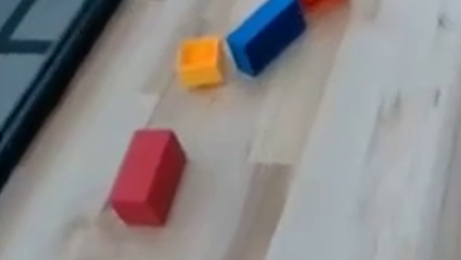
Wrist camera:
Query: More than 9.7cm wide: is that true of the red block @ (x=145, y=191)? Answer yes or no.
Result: No
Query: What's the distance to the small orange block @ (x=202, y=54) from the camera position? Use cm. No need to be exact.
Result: The camera is 46cm from the small orange block @ (x=202, y=54).
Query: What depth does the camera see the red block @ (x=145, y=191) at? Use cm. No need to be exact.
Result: It's 38cm away.
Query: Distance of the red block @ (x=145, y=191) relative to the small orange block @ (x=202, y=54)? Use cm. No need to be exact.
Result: The distance is about 14cm.
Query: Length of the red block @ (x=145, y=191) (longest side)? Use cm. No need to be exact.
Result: 7cm.
